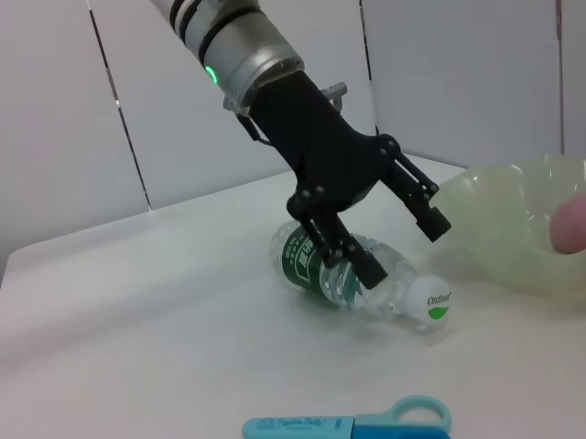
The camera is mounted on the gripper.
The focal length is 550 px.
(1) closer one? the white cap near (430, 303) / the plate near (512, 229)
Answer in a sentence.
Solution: Of the white cap near (430, 303) and the plate near (512, 229), the one in front from the camera's view is the white cap.
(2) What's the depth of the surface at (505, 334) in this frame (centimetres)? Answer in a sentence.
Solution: Looking through the camera, the surface at (505, 334) is about 39.3 cm away.
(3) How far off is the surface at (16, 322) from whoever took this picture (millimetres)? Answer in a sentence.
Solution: Along the camera's viewing axis, the surface at (16, 322) is 553 mm out.
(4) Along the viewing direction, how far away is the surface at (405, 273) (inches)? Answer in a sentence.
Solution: The camera is separated from the surface at (405, 273) by 16.2 in.
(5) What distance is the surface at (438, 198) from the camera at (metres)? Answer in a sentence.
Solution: From where the picture was taken, the surface at (438, 198) is about 0.516 m away.
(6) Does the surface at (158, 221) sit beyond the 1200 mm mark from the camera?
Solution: No
